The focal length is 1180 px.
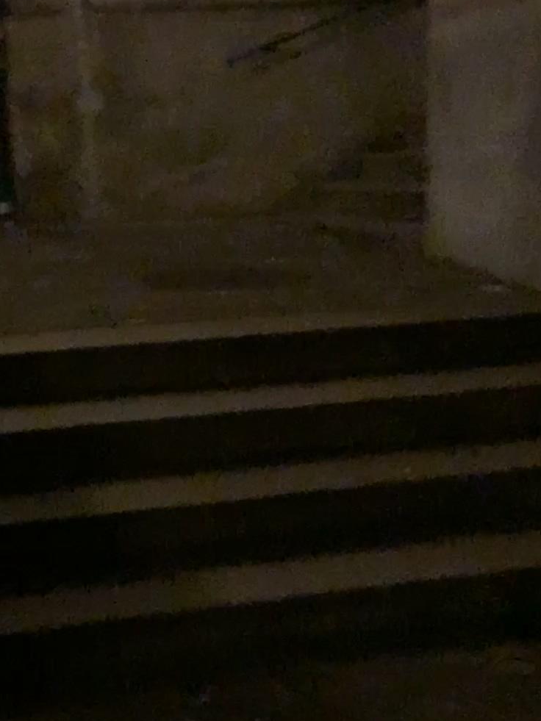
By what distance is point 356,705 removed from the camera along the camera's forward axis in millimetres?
2536

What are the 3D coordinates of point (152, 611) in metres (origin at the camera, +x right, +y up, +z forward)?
(-0.28, -0.59, 2.78)

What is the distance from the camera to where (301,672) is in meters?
2.68

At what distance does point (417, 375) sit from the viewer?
3.59 metres

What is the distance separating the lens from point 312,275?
15.1 ft

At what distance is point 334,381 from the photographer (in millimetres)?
3566

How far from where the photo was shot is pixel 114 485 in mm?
3128

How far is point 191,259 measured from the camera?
16.2 ft

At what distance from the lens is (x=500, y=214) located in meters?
4.37

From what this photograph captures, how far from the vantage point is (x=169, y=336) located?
367 centimetres
